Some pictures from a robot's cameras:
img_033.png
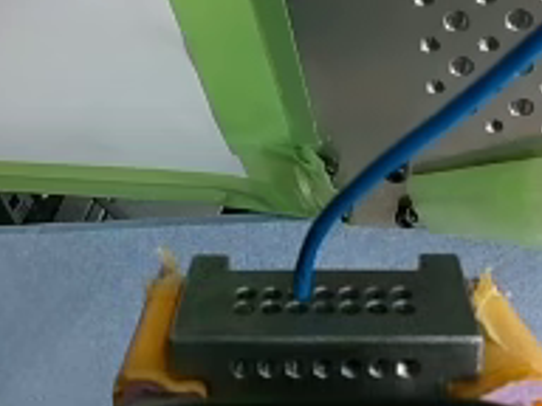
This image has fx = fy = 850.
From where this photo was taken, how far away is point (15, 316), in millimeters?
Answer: Around 472 millimeters.
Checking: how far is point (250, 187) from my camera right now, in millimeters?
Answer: Around 398 millimeters.
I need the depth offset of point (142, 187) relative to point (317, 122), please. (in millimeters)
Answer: Around 77 millimeters.
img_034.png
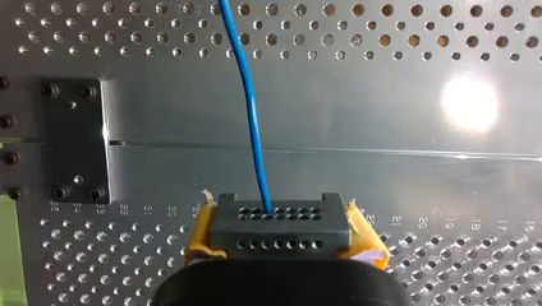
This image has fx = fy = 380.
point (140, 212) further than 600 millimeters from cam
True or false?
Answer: False.
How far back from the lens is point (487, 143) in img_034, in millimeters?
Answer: Around 284 millimeters.
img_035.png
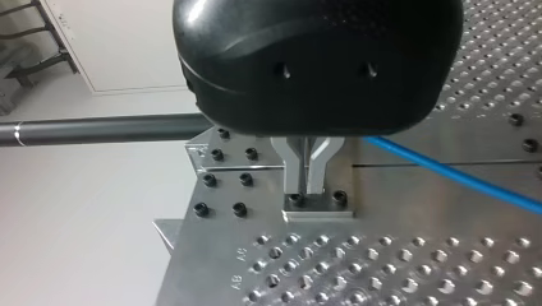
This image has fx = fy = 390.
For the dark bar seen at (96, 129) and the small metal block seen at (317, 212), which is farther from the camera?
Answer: The dark bar.
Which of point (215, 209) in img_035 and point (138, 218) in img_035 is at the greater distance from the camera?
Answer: Point (138, 218) in img_035.
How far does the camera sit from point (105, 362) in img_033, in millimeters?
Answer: Around 482 millimeters.
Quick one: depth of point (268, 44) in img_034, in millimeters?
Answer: Around 281 millimeters.
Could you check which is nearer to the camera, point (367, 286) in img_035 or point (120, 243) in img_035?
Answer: Point (367, 286) in img_035.
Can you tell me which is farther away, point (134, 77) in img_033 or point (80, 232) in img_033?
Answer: Point (80, 232) in img_033.
